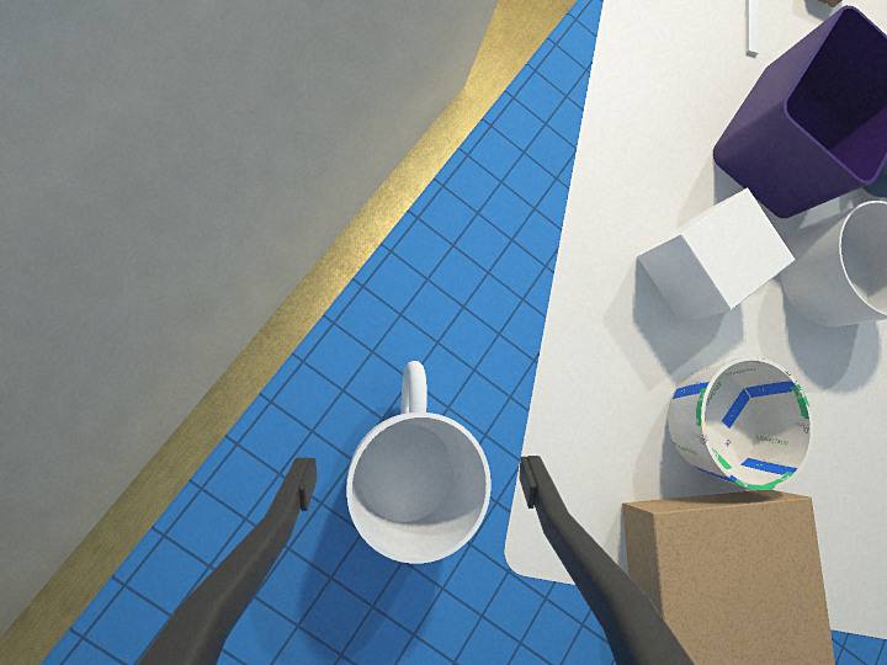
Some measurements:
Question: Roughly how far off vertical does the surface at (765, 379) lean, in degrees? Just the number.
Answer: 7

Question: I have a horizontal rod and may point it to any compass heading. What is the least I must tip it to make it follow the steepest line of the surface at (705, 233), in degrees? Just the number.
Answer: 0

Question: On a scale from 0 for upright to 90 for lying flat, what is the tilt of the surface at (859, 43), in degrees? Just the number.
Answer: 0

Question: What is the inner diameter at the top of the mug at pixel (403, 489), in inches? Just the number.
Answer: 2.8

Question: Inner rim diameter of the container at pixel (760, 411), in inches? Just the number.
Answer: 3.3

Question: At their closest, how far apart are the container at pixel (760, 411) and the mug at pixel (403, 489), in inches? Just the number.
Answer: 6.1

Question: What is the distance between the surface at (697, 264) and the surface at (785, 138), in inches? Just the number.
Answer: 4.9

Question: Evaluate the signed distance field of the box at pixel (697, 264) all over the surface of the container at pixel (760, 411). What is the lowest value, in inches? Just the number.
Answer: 1.3

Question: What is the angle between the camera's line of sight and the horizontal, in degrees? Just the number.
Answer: 75

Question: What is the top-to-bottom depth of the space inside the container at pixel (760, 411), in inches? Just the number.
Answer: 1.6

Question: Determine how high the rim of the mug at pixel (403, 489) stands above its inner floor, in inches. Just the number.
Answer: 2.3

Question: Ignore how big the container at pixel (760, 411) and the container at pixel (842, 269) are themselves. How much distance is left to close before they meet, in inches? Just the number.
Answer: 3.1

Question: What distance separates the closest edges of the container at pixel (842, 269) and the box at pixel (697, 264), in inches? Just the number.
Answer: 1.5

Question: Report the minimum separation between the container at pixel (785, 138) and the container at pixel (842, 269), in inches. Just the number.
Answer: 0.5

